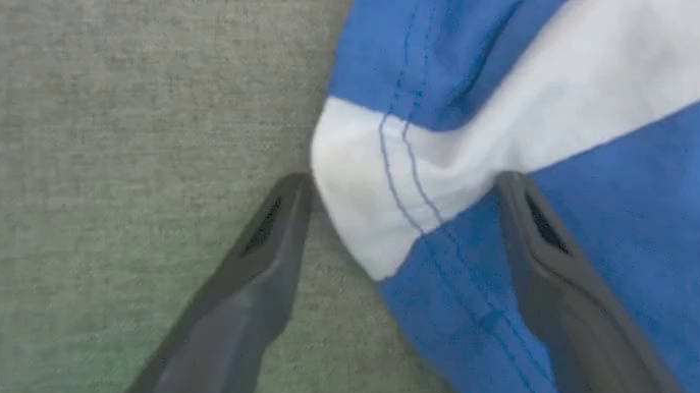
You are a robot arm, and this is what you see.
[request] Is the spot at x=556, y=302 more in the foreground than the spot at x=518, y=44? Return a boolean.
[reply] true
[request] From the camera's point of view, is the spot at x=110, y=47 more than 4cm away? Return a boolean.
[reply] true
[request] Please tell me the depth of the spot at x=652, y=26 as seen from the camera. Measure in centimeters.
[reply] approximately 9.8cm
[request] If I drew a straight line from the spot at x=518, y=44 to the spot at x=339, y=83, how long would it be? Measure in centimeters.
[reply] approximately 4.0cm
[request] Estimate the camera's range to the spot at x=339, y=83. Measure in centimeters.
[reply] approximately 10.3cm
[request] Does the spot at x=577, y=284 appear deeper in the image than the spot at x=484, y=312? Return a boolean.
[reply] false
